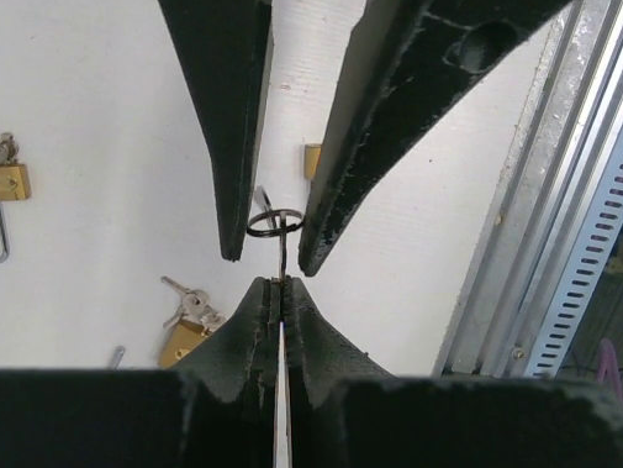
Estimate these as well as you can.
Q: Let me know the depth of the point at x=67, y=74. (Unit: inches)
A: 13.1 in
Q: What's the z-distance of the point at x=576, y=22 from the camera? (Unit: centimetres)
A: 37.8 cm
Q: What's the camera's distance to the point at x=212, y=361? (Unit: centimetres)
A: 8.1 cm
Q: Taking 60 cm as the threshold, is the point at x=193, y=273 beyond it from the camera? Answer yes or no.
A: No
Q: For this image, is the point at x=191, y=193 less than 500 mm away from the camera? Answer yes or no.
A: Yes
